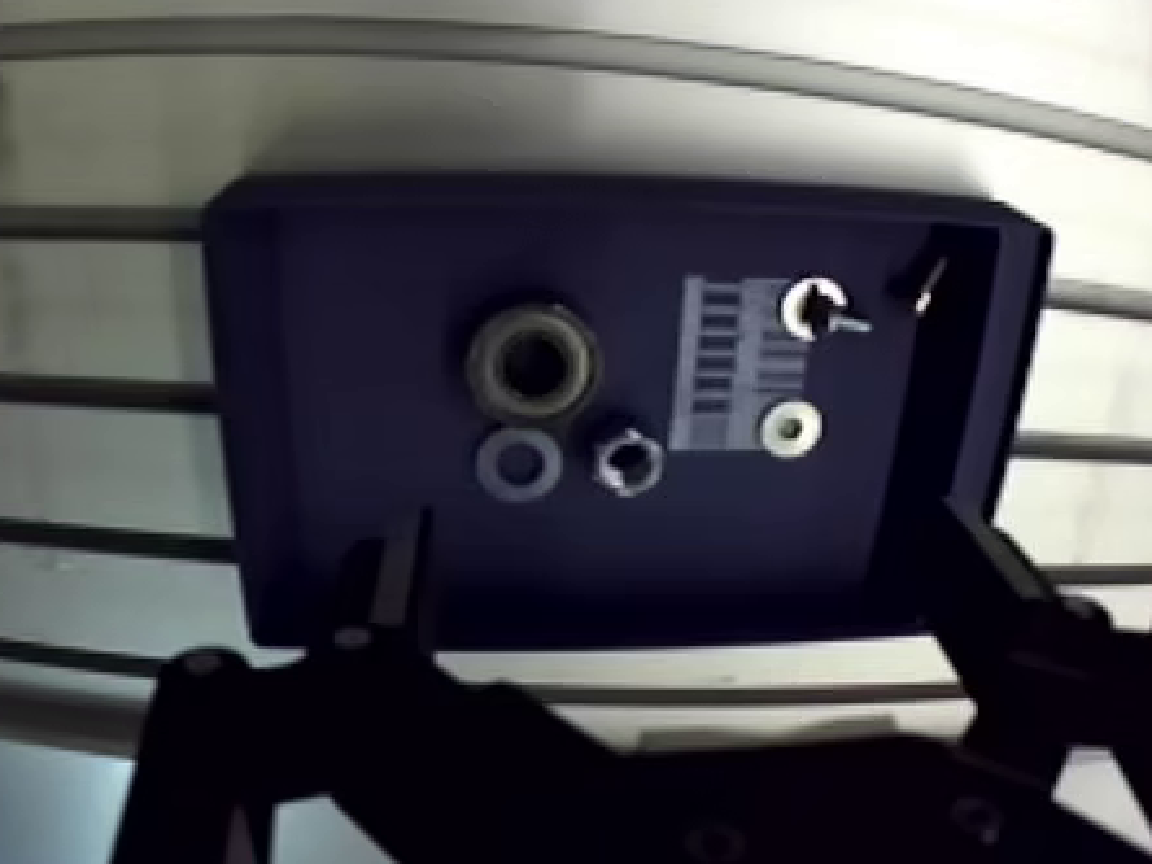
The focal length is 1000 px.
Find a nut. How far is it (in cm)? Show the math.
Position in the image: (626, 463)
Opposite edges: (599, 446), (657, 481)
Apparent size = sqrt((657 - 599)^2 + (481 - 446)^2) = 68 px
Actual size: about 1.8 cm
Distance = focal length * actual size / apparent size = 1000 * 1.8 / 68 = 26.5 cm
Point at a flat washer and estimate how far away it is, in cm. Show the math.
Position in the image: (515, 468)
Opposite edges: (476, 465), (561, 465)
Apparent size = 561 - 476 = 85 px
Actual size: about 2.3 cm
Distance = focal length * actual size / apparent size = 1000 * 2.3 / 85 = 27.1 cm
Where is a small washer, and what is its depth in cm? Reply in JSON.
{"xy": [787, 429], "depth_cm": 27.1}
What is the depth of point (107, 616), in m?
0.302
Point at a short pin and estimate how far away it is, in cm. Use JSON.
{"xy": [927, 284], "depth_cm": 24.6}
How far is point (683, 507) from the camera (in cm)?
28.1
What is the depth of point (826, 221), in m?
0.246
